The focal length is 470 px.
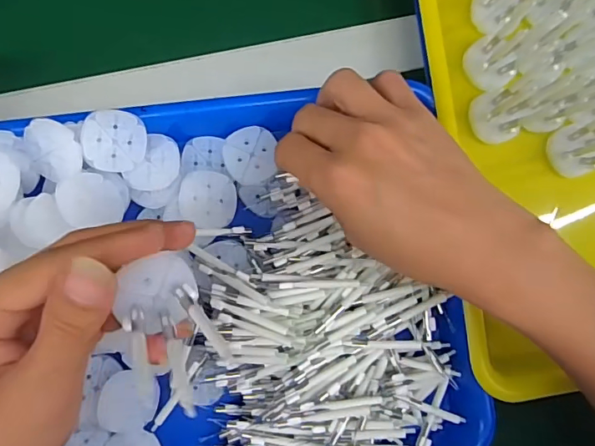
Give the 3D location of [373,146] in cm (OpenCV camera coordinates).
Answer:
(3.6, -3.7, 22.5)

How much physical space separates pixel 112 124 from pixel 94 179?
0.034 meters

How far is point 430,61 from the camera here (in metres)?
0.306

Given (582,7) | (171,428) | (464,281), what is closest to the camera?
(464,281)

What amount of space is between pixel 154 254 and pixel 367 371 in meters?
0.160

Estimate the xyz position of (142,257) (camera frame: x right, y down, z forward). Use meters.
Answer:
(-0.065, 0.015, 0.198)

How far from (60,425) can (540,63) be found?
35.6 cm

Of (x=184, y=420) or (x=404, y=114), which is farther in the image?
(x=184, y=420)

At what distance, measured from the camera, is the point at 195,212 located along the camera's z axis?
29.0 centimetres

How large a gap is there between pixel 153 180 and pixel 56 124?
0.202 feet

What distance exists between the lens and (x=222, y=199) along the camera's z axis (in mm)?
299

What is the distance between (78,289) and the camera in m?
0.175

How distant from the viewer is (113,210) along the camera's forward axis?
277mm

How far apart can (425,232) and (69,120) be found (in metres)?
0.212

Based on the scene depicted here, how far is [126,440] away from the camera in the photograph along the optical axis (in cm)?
28.8

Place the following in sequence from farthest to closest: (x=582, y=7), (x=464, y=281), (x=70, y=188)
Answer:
(x=582, y=7), (x=70, y=188), (x=464, y=281)

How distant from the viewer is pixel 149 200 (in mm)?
299

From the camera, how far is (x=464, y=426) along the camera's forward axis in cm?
30.2

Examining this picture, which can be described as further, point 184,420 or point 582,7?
point 582,7

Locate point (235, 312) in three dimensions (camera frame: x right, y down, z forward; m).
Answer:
(-0.037, 0.053, 0.277)

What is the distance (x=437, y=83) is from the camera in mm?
304

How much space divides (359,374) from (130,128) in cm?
20.2

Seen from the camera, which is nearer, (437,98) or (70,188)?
(70,188)
